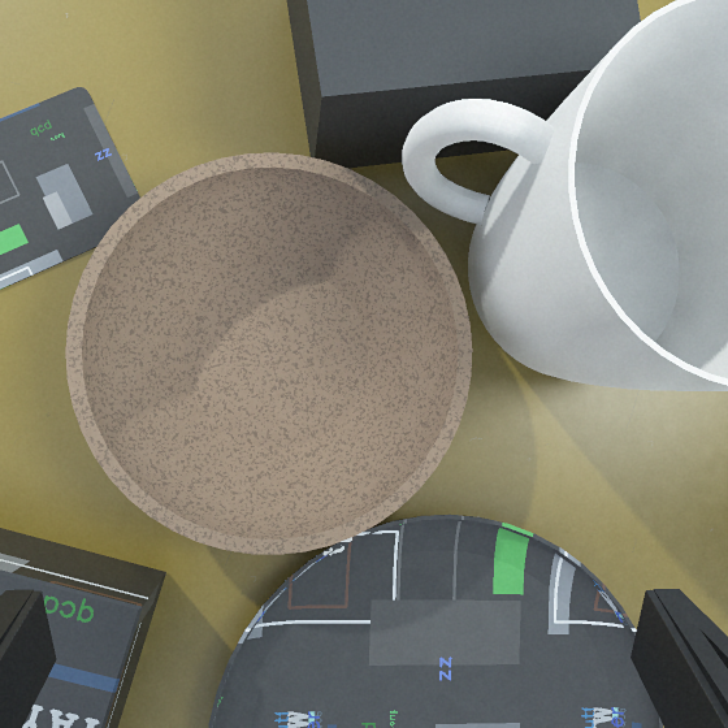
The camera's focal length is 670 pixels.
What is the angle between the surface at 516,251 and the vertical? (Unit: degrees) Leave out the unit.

1

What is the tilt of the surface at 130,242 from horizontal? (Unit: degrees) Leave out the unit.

67

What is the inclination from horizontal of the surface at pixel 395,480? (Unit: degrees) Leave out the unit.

65

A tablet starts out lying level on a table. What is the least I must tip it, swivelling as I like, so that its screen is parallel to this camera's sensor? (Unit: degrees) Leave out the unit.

7

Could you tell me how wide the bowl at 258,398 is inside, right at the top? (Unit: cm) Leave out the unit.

11.5

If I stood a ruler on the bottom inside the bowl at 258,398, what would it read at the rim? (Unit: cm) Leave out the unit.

2.8

